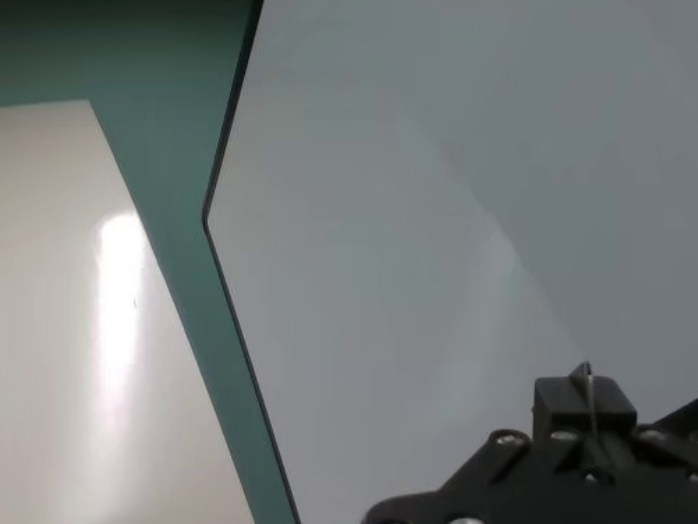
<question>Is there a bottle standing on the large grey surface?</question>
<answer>No, there is no bottle on the large grey surface.</answer>
<question>Distance of the point at <544, 197> from the lens? (in inches) Reply in plain English.</question>
<answer>Depth: 16 inches.</answer>
<question>How far does the point at <163, 110> lie from the point of view of this shot? (in inches) Reply in plain English.</question>
<answer>Estimated at 92 inches.</answer>
<question>So is the table at <532, 127> further from the camera than 8 inches, would you say? Reply YES or NO.</question>
<answer>YES</answer>
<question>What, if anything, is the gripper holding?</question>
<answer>The gripper doesn't appear to be holding anything.</answer>
<question>Find the distance between the point at <220, 41> and the camera. (in inches) Reply in plain English.</question>
<answer>I'd estimate 102 inches.</answer>
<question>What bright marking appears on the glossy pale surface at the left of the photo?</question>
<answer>A white streak of reflected light</answer>
